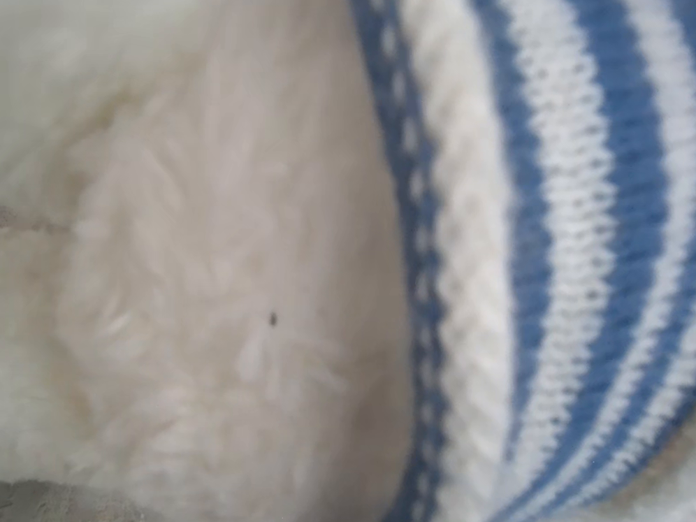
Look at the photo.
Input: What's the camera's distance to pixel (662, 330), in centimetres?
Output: The camera is 5.8 cm from pixel (662, 330).
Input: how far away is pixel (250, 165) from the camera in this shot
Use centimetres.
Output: 5.4 cm, roughly.
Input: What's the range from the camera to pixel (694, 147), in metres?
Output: I'd say 0.056 m.
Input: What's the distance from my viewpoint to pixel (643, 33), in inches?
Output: Its depth is about 2.2 in.
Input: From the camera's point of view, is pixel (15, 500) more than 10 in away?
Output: no
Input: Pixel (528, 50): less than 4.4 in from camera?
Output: yes
